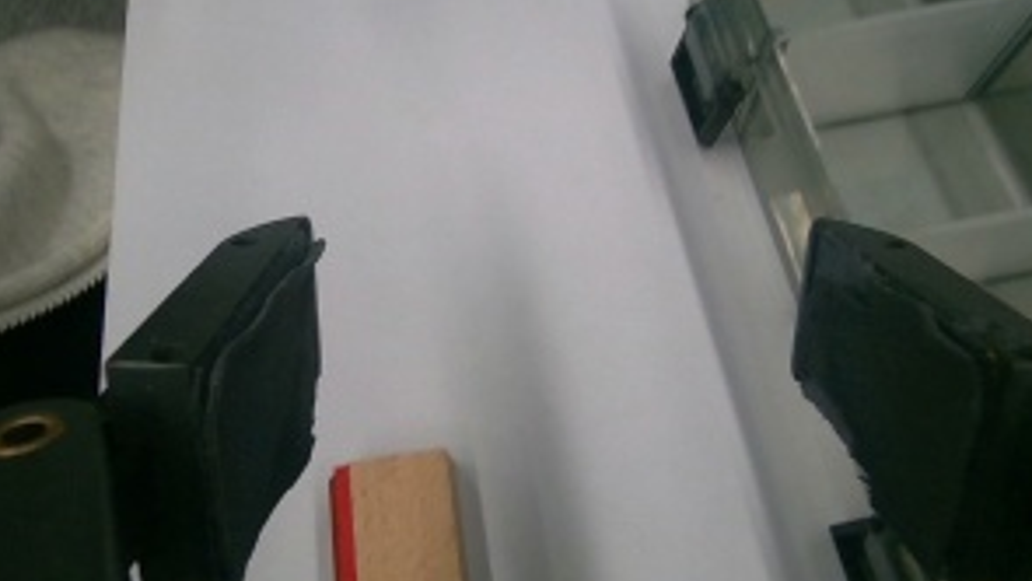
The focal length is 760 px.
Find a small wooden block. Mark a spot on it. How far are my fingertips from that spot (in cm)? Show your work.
Where the fingertips would meet: at (555, 261), depth: about 11.2 cm
Small wooden block: at (397, 530), depth: about 14.8 cm
Forward = object depth - fingertip depth = 14.8 - 11.2 = 3.6 cm
Right of the fingertips: about -2.8 cm
Down from the fingertips: about 5.4 cm
Total distance = sqrt(forward^2 + right^2 + down^2) = sqrt(3.6^2 + (-2.8)^2 + 5.4^2) = 7.1 cm
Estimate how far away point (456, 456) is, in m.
0.17
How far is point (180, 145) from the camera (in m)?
0.21
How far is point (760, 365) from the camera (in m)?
0.17
